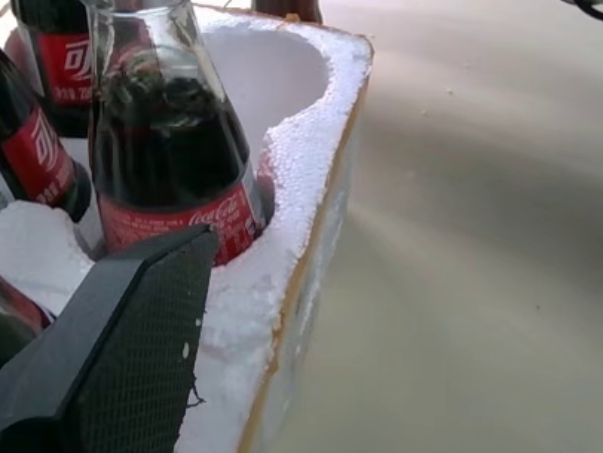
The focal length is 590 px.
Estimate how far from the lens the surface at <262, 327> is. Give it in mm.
Roughly 148 millimetres from the viewpoint.
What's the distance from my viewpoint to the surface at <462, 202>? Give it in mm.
315 millimetres.
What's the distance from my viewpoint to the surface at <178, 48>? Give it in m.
Its depth is about 0.15 metres.
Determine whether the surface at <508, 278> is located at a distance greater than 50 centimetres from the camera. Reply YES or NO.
NO.
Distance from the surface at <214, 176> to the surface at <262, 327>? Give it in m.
They're about 0.05 metres apart.
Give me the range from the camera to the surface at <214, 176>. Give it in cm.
17 centimetres or so.
